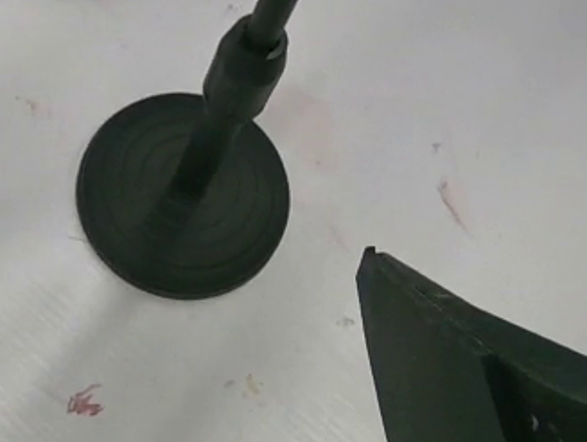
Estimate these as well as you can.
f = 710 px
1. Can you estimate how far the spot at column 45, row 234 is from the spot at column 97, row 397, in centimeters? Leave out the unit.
8.3
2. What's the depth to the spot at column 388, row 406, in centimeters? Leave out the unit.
13.4
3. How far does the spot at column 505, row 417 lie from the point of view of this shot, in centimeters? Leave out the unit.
8.7
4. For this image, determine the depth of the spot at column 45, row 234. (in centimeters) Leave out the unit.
33.4
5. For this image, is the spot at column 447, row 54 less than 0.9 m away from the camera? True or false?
true
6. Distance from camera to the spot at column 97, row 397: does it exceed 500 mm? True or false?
false
